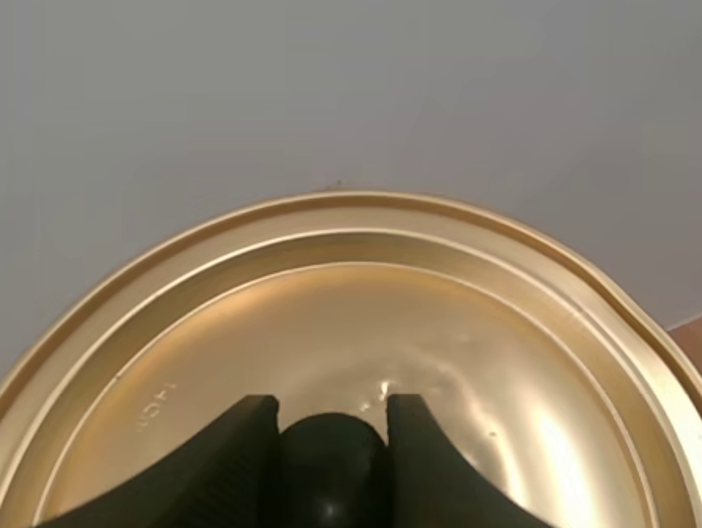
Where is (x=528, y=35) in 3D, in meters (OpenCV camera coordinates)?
(0.081, -0.104, 0.273)

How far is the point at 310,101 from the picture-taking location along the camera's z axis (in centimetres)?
26.6

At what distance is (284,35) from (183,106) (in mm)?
49

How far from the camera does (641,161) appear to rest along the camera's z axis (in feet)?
1.161

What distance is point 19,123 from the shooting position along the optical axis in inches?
9.28

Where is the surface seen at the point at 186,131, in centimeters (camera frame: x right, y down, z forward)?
(-6.8, -5.5, 25.9)

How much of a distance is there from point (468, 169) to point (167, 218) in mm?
151

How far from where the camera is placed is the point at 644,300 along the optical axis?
1.528 feet

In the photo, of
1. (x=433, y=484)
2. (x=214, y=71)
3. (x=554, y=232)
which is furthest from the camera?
(x=554, y=232)

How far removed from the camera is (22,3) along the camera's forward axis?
20.8cm

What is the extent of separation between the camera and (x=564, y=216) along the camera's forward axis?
368 millimetres

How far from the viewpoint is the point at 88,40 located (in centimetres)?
22.2

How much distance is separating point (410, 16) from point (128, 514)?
0.227 metres

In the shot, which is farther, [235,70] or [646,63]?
[646,63]

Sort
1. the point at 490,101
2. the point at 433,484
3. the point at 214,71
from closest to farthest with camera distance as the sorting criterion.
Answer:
the point at 433,484, the point at 214,71, the point at 490,101

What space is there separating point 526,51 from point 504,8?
0.086 ft

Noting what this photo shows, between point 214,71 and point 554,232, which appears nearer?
point 214,71

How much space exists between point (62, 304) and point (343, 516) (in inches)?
9.42

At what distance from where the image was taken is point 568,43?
282 mm

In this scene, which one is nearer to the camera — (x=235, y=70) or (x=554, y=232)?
(x=235, y=70)

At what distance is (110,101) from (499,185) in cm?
19.8

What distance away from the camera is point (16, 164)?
247 mm

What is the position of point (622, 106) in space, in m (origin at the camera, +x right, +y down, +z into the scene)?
(0.146, -0.085, 0.319)
